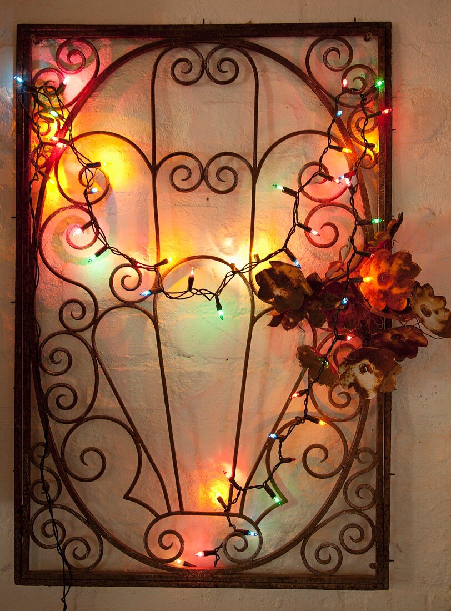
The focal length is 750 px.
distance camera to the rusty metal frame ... 46.3 in
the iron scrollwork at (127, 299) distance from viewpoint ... 46.5 in
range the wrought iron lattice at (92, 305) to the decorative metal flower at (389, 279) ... 18.0 in
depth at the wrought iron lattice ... 46.6 in
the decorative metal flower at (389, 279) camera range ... 42.8 in
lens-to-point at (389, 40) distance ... 45.3 in
